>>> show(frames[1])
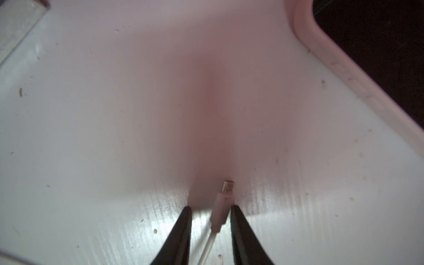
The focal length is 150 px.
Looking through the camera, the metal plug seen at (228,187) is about 0.097 meters away.
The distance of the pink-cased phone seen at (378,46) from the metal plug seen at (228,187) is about 0.108 meters.
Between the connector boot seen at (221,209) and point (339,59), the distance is 0.105 meters.
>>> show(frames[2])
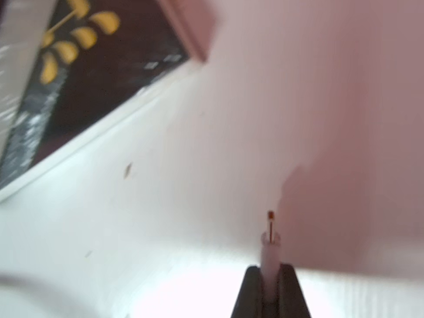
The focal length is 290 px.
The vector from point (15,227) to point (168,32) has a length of 0.102 meters.
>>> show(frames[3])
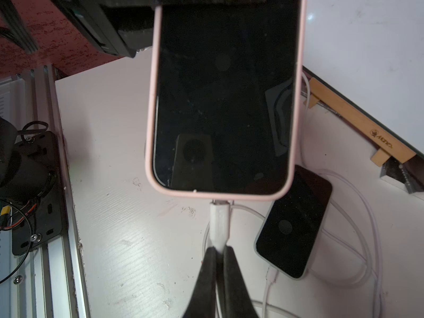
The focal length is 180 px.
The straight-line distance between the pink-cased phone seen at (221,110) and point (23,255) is 0.378 meters.
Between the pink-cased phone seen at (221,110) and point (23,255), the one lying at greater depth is point (23,255).
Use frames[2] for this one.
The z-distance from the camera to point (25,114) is 0.111 meters.
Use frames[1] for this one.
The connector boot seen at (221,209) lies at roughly 0.098 meters from the camera.
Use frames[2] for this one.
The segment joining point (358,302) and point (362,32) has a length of 0.088 meters.
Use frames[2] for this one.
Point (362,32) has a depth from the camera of 0.084 meters.
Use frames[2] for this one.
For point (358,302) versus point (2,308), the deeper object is point (2,308).
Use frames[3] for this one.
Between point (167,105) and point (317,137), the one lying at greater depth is point (317,137).
